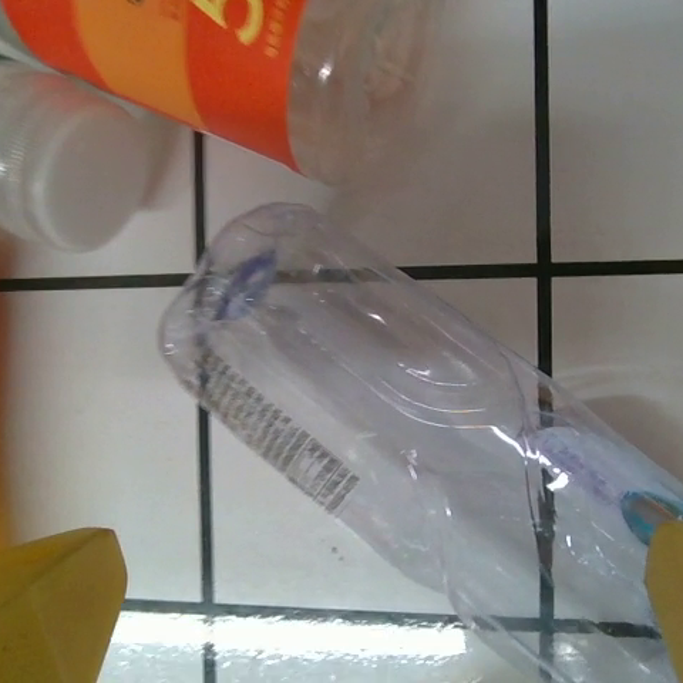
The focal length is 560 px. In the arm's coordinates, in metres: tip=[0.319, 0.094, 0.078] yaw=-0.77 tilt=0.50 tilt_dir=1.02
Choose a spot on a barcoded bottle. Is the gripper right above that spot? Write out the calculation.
Barcoded bottle: pixel (394, 413)
Spot straight below the gripper: (410, 473)
Offset right in the picture ≈ -0.003 m
Offset up in the picture ≈ 0.018 m
Picture right, in the arm's axes = (cos(yaw), sin(yaw)) = (cos(-0.77), sin(-0.77)) = (0.718, -0.696)
Picture up, in the arm's axes = (-sin(yaw), cos(yaw)) = (0.696, 0.718)
Move = offset right × picture right + offset up × picture up = -0.003 × (0.718, -0.696) + 0.018 × (0.696, 0.718) = (0.010, 0.015) m
New position = tip + move = (0.319, 0.094) + (0.010, 0.015) = (0.329, 0.109) m
Distance to move = √(0.010² + 0.015²) = 0.018 m
Lined up (within 0.02 m)? 0.018 < 0.02, so yes
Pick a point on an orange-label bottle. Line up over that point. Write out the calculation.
Orange-label bottle: pixel (208, 63)
Spot straight below the gripper: (410, 473)
Offset right in the picture ≈ -0.033 m
Offset up in the picture ≈ 0.091 m
Picture right, in the arm's axes = (cos(yaw), sin(yaw)) = (cos(-0.77), sin(-0.77)) = (0.718, -0.696)
Picture up, in the arm's axes = (-sin(yaw), cos(yaw)) = (0.696, 0.718)
Move = offset right × picture right + offset up × picture up = -0.033 × (0.718, -0.696) + 0.091 × (0.696, 0.718) = (0.040, 0.088) m
New position = tip + move = (0.319, 0.094) + (0.040, 0.088) = (0.359, 0.182) m
Distance to move = √(0.040² + 0.088²) = 0.097 m
Lined up before the move (within 0.02 m)? 0.097 ≥ 0.02, so no
